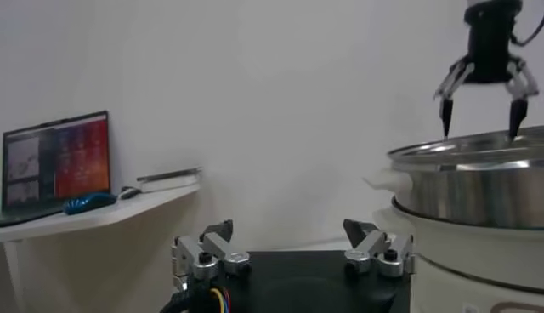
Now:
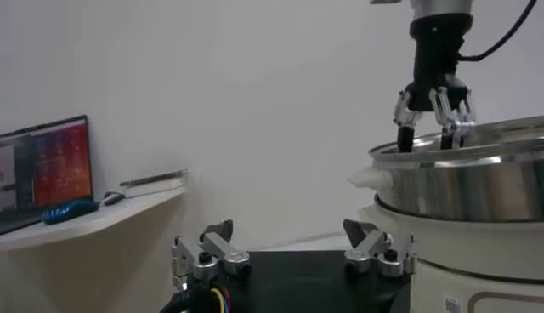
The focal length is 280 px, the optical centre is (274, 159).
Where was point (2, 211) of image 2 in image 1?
[26, 201]
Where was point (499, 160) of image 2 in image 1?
[526, 164]
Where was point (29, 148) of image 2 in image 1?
[52, 141]
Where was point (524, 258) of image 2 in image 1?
out of view
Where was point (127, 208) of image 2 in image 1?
[142, 203]
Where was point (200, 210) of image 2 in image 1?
[213, 208]
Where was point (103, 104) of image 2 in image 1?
[123, 100]
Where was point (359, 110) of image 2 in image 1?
[377, 112]
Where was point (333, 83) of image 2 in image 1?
[351, 85]
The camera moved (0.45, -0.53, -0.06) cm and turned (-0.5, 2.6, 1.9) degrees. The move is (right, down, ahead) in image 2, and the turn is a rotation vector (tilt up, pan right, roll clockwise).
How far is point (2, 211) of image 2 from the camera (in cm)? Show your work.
Same point in image 1: (26, 201)
Lens distortion: small
Corrected for the turn = (26, 201) rotated by (0.5, -2.6, -1.9) degrees = (4, 209)
Shift in x = 4 − 2 = 2 px, too small to triangulate
Depth by eye ≈ 77.4 cm
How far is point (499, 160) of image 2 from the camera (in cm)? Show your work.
Same point in image 1: (526, 164)
Lens distortion: small
Corrected for the turn = (526, 164) rotated by (0.5, -2.6, -1.9) degrees = (504, 154)
Shift in y = 154 − 160 = -6 px, too small to triangulate
Depth by eye ≈ 23.7 cm
